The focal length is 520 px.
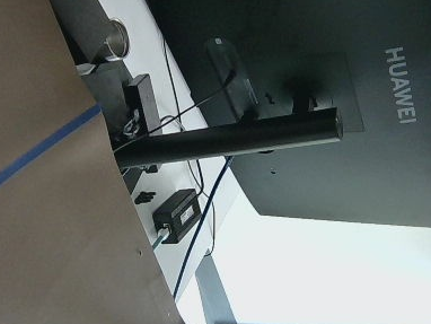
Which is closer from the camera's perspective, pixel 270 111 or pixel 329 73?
pixel 329 73

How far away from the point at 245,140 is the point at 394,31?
0.195 metres

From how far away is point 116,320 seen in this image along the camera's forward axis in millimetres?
564

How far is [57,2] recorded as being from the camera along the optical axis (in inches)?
22.62

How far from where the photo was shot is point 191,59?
0.662 meters

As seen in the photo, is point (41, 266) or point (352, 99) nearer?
point (41, 266)

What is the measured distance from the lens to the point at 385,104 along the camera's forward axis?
60.5cm

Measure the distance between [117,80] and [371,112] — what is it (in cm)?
33.4

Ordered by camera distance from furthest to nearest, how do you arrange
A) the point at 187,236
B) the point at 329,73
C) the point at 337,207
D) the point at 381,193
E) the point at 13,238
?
the point at 187,236, the point at 337,207, the point at 381,193, the point at 329,73, the point at 13,238

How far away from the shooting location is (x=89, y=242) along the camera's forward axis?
1.761ft

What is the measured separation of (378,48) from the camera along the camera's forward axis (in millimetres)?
559

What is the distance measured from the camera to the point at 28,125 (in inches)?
18.66

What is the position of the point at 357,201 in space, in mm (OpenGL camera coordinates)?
(199, -55, -740)

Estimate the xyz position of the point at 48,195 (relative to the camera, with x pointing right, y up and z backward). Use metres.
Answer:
(-0.158, -0.032, -0.488)

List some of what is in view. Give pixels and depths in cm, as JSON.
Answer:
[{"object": "small black adapter", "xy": [178, 213], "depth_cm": 81.7}, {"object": "black stand", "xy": [223, 141], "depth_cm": 61.6}]

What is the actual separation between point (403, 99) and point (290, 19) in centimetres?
15.5

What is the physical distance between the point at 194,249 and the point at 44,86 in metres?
0.466

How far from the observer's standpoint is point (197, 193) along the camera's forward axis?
0.956 meters
